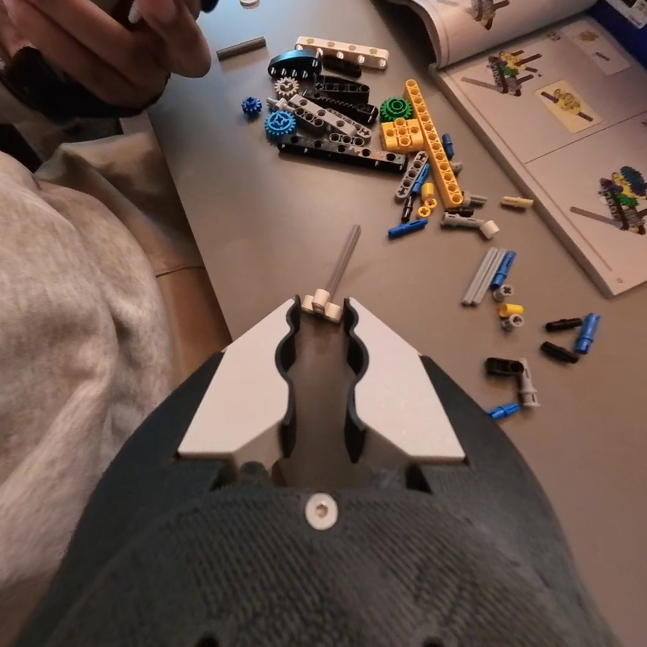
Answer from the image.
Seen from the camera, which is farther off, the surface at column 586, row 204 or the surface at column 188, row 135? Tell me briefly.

The surface at column 188, row 135 sits farther back.

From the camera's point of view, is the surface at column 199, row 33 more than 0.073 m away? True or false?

true

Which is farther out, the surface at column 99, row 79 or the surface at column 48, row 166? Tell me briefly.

The surface at column 48, row 166 is further away.

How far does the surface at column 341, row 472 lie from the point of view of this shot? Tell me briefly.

About 0.134 m from the camera.

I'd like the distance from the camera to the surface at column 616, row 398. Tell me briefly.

It's roughly 0.138 m from the lens.

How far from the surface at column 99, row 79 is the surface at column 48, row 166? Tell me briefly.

Best guess: 0.160 m.

